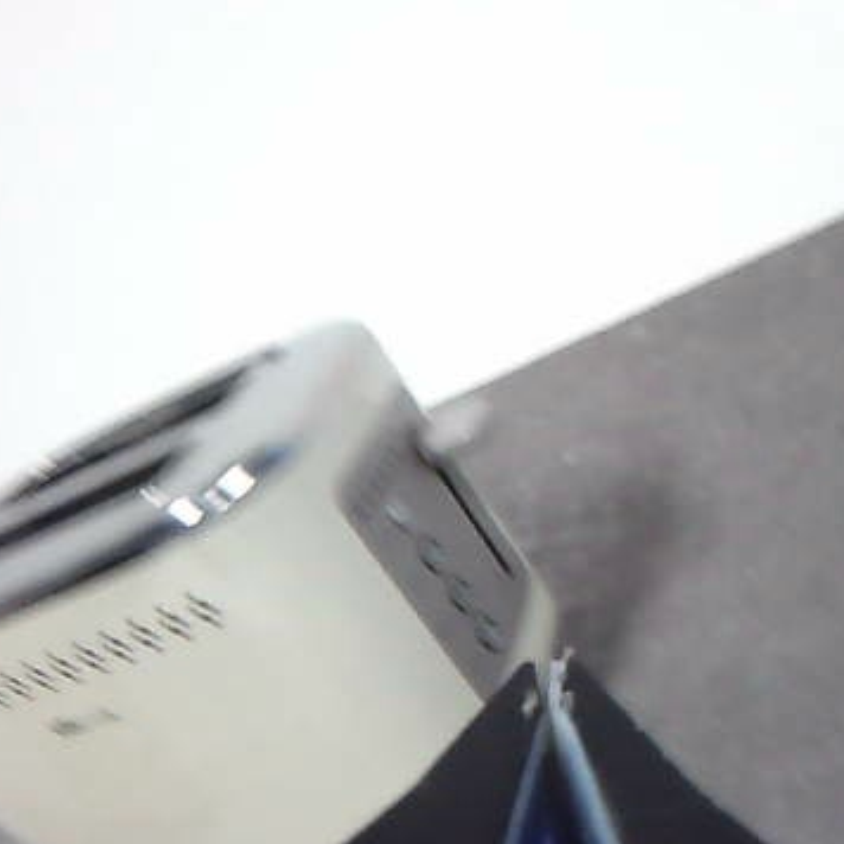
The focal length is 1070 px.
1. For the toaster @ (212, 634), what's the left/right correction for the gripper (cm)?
Left by 11.6 cm.
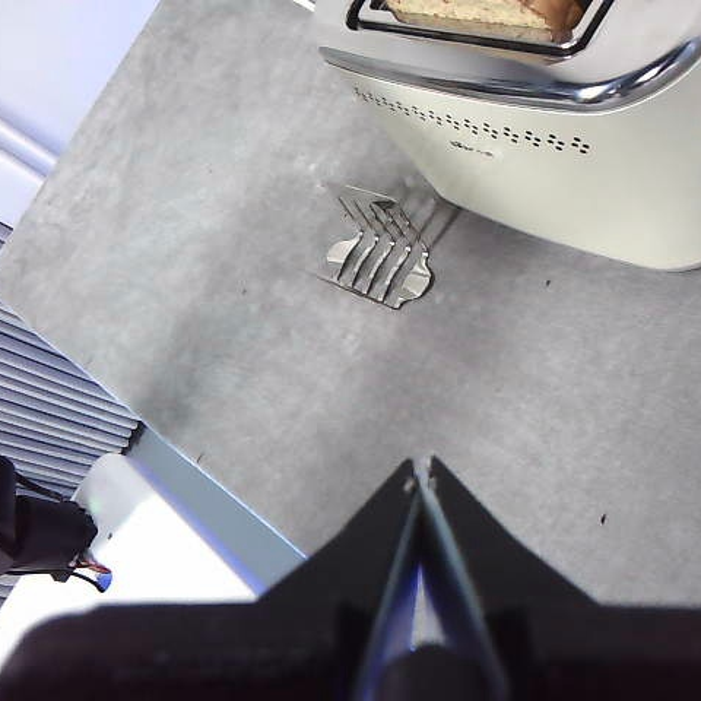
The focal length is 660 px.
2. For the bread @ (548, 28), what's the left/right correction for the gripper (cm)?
Right by 5.6 cm.
